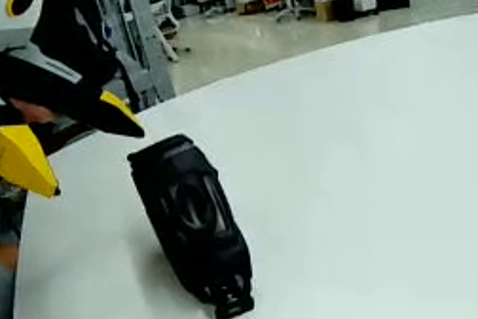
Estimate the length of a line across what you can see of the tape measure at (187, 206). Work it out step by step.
True size ≈ 10.9 cm
Edge pixels: (160, 140), (233, 316)
Size in the image = √((233 − 160)² + (316 − 140)²) = 191 px
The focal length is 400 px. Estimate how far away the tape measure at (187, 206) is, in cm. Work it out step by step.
Distance from the camera = focal length × true size ÷ size in the image = 400 × 10.9 ÷ 191 = 22.8 cm
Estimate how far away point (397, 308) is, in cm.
20.6
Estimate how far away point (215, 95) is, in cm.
54.9
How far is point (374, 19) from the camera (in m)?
3.770
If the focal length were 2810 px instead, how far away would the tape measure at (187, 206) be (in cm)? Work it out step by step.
Distance from the camera = focal length × true size ÷ size in the image = 2810 × 10.9 ÷ 191 = 160.4 cm
